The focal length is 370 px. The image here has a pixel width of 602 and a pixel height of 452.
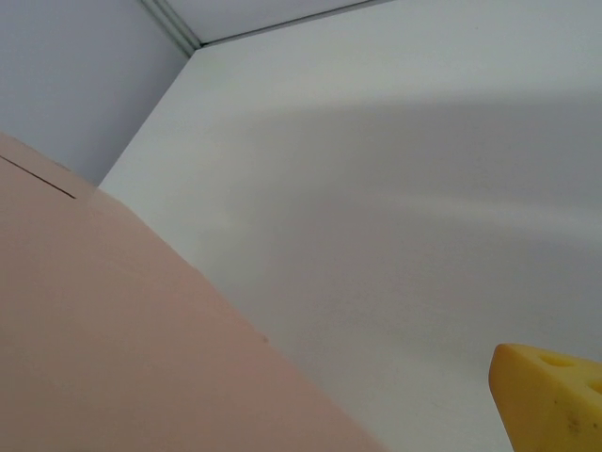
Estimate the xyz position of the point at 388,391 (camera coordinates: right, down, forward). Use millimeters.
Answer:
(53, 103, 226)

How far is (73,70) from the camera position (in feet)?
1.940

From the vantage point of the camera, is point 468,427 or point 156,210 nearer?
point 468,427

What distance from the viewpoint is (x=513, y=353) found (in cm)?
8.5

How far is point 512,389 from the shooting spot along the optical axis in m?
0.086

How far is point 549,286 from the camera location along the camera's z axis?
0.211 metres

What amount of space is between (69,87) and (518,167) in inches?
25.81

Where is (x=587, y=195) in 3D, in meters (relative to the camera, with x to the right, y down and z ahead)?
(0.176, -0.018, 0.226)

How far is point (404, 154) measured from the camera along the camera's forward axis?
0.316 meters

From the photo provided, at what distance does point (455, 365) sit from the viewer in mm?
214

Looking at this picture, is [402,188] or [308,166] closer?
[402,188]

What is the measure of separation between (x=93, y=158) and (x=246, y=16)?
14.14 inches

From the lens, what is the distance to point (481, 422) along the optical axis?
195 millimetres

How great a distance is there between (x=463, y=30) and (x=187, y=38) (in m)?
0.544

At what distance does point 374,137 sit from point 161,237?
10.71 inches

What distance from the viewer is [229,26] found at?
65.0 cm

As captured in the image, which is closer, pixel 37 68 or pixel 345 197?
pixel 345 197

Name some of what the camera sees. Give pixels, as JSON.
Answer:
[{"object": "paper box", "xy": [123, 349]}]
